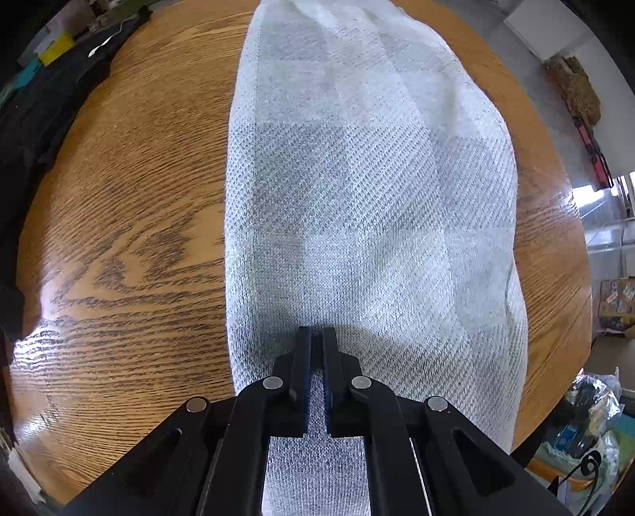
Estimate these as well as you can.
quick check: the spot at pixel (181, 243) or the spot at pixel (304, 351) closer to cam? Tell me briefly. the spot at pixel (304, 351)
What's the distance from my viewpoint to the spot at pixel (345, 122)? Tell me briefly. 12.5cm.
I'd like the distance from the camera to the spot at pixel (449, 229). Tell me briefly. Maybe 12.8cm.
